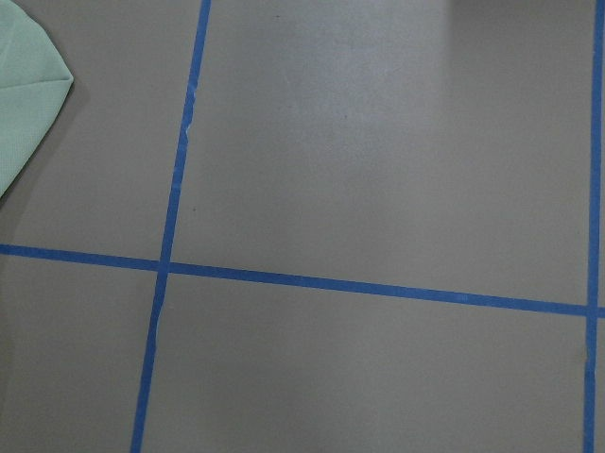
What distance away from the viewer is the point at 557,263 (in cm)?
41.0

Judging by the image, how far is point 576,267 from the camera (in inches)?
16.11

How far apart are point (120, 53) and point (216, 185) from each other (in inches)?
6.72

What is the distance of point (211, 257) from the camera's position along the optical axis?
41.4cm

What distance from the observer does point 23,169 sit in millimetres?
427

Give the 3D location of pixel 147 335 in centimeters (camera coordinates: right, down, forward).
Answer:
(-14.4, 10.2, 40.4)

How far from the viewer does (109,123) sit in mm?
432

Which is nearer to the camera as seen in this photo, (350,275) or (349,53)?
(350,275)

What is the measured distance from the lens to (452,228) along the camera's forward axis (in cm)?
41.5

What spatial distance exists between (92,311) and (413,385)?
304 mm

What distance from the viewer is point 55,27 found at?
0.45m

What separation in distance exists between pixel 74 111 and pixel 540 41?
0.47 m

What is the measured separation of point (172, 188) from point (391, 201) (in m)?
0.21

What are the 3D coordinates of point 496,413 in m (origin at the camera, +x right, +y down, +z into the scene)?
(0.174, 0.170, 0.393)

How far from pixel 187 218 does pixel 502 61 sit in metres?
0.35

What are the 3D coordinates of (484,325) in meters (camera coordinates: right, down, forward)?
(0.167, 0.092, 0.403)

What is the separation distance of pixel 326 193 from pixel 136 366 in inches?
9.38

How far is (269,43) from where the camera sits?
0.44 metres

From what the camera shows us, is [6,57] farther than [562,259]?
Yes

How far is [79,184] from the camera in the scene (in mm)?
424

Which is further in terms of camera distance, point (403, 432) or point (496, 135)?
point (496, 135)
